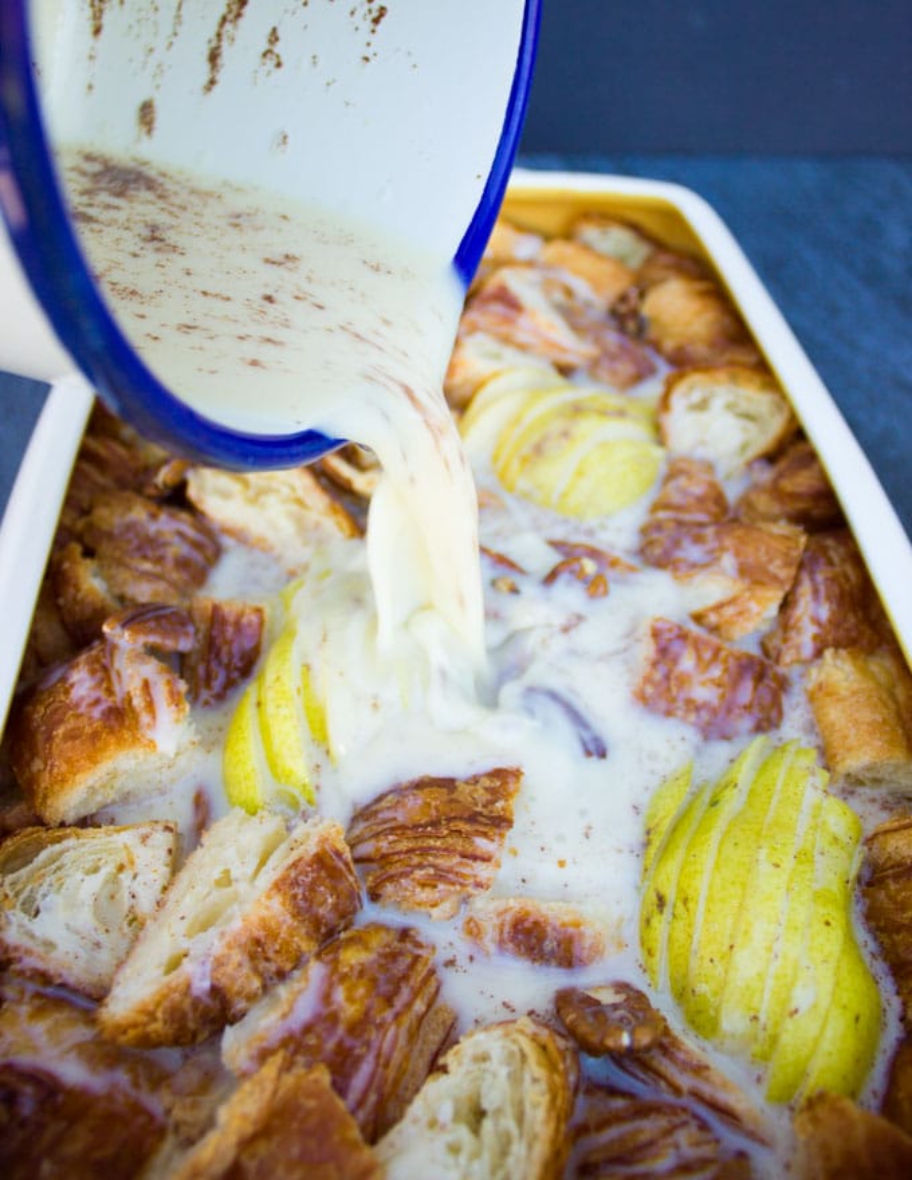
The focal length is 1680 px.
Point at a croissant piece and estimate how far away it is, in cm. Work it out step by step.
Pixel: (232, 927)
Edge pixels: (114, 1039), (337, 825)
Span in pixels = √((337 − 114)² + (1039 − 825)²) = 309 px
Actual span ≈ 6.5 cm
Depth = focal length × actual span / span in pixels = 1680 × 6.5 / 309 = 35.3 cm
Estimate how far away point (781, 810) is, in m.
0.370
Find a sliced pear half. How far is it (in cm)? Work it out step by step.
Pixel: (275, 732)
Edge pixels: (256, 810), (293, 621)
Span in pixels = √((293 − 256)² + (810 − 621)²) = 193 px
Actual span ≈ 4.5 cm
Depth = focal length × actual span / span in pixels = 1680 × 4.5 / 193 = 39.2 cm
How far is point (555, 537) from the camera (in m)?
0.458
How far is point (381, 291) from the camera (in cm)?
37.2
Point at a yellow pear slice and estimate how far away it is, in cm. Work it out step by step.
Pixel: (817, 951)
Edge pixels: (785, 1101), (846, 806)
Span in pixels = √((846 − 785)² + (1101 − 806)²) = 301 px
Actual span ≈ 6.2 cm
Depth = focal length × actual span / span in pixels = 1680 × 6.2 / 301 = 34.6 cm
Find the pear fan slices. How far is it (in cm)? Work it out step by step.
Pixel: (761, 915)
Edge pixels: (723, 775), (809, 1094)
Span in pixels = √((809 − 723)² + (1094 − 775)²) = 330 px
Actual span ≈ 7.0 cm
Depth = focal length × actual span / span in pixels = 1680 × 7.0 / 330 = 35.6 cm
